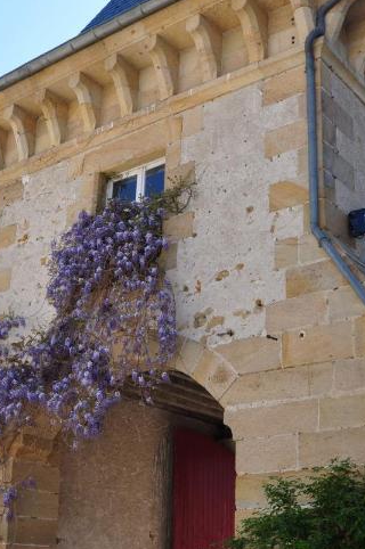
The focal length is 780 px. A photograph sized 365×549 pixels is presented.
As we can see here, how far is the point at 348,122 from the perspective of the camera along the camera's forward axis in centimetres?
608

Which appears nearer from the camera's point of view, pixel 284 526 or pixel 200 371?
pixel 284 526

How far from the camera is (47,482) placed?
6743 millimetres

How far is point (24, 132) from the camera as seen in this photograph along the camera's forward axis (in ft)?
25.7

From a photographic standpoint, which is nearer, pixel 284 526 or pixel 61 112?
pixel 284 526

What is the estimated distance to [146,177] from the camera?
22.6 ft

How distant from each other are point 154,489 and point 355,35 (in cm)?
471

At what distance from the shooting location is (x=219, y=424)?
29.4 ft

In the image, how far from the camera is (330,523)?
13.9 ft

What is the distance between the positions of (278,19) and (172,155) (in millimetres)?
1342

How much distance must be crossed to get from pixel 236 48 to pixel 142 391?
9.67 ft

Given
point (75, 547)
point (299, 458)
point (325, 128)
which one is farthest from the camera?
point (75, 547)

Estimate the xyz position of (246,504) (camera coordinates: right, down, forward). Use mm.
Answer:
(418, 1496, 4996)

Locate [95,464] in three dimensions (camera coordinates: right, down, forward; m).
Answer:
(-0.83, 1.81, 7.39)

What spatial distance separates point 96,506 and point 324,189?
3.79 m

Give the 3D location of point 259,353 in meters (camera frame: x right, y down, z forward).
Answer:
(0.53, 0.54, 5.32)

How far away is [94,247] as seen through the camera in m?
6.50

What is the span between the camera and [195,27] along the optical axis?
255 inches

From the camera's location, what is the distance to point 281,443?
4.98m

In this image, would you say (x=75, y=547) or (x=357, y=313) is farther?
(x=75, y=547)

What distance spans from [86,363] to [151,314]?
0.68 metres

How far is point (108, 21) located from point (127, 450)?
398 cm

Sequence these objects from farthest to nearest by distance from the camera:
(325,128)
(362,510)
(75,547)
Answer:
(75,547) → (325,128) → (362,510)
